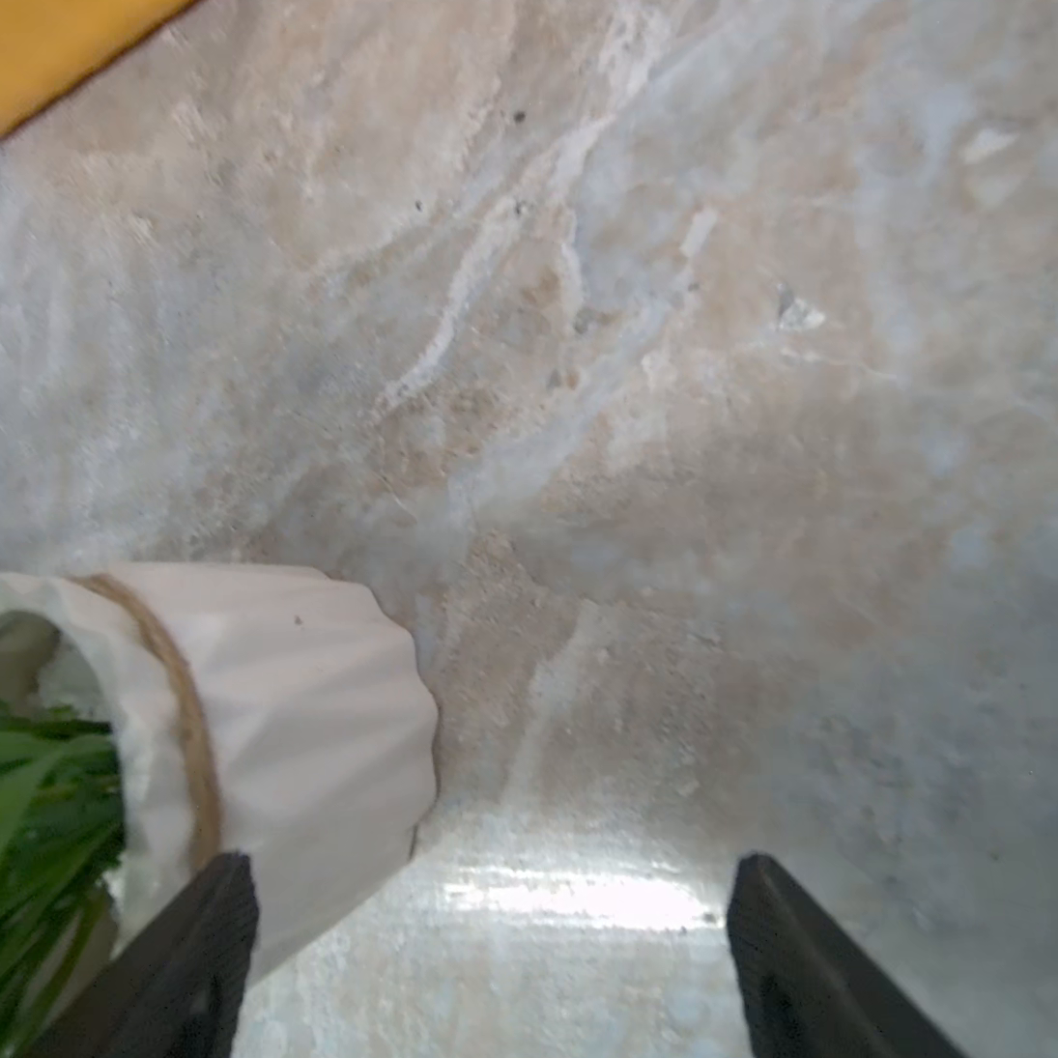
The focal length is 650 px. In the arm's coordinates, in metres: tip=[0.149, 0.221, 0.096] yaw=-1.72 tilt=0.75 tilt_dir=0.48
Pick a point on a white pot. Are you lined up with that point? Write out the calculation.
White pot: pixel (319, 706)
Going straight down, the gripper lands at: (655, 772)
Gap right in the picture ≈ -0.065 m
Gap up in the picture ≈ 0.016 m
Picture right, in the arm's axes = (cos(yaw), sin(yaw)) = (cos(-1.72), sin(-1.72)) = (-0.149, -0.989)
Picture up, in the arm's axes = (-sin(yaw), cos(yaw)) = (0.989, -0.149)
Move = gap right · picture right + gap up · picture up = -0.065 · (-0.149, -0.989) + 0.016 · (0.989, -0.149) = (0.026, 0.062) m
Target = tip + move = (0.149, 0.221) + (0.026, 0.062) = (0.175, 0.283) m
Distance to move = √(0.026² + 0.062²) = 0.067 m
Lined up (within 0.02 m)? 0.067 ≥ 0.02, so no
